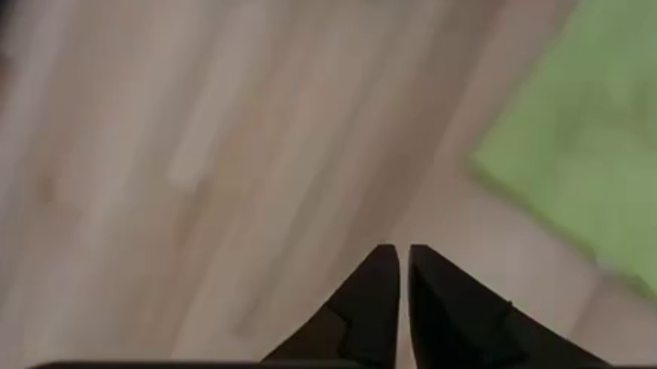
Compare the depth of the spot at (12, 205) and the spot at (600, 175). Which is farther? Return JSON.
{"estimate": "spot at (12, 205)"}
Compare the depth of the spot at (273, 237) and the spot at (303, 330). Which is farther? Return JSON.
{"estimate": "spot at (273, 237)"}
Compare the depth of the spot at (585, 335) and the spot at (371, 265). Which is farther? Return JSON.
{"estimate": "spot at (585, 335)"}
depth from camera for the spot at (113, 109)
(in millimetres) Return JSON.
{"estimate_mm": 305}
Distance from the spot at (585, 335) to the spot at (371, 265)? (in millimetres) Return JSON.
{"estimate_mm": 231}
